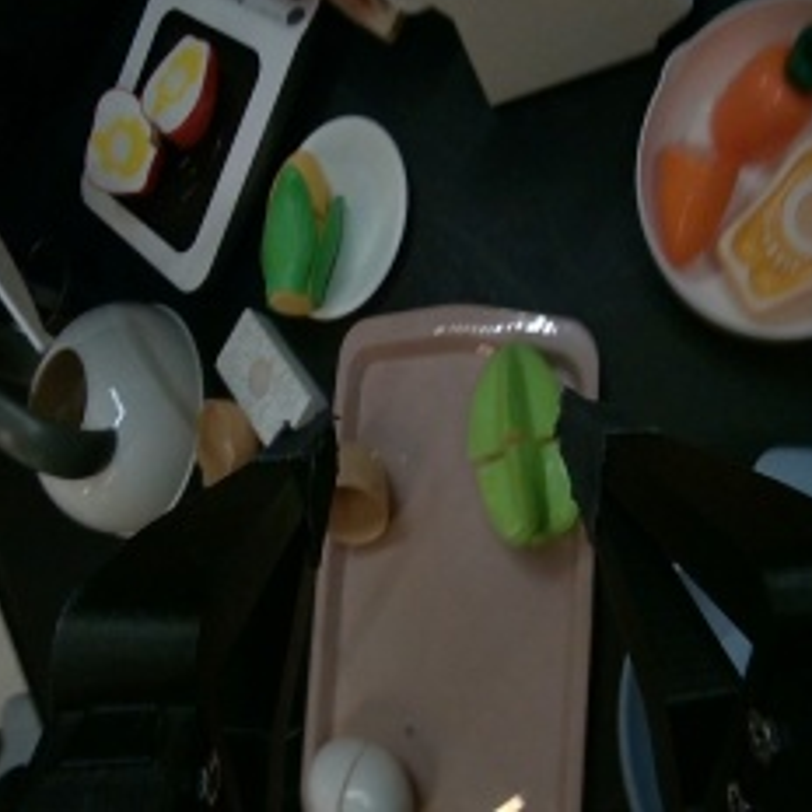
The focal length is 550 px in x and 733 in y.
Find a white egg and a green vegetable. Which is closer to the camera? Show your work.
White egg: pixel (358, 775), depth ≈ 25.2 cm
Green vegetable: pixel (523, 446), depth ≈ 22.9 cm
Compare the depths: 22.9 < 25.2
Answer: green vegetable
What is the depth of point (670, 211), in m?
0.237
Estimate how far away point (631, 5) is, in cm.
24.5
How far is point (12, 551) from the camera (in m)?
0.433
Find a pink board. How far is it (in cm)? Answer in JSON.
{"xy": [446, 582], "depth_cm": 27.4}
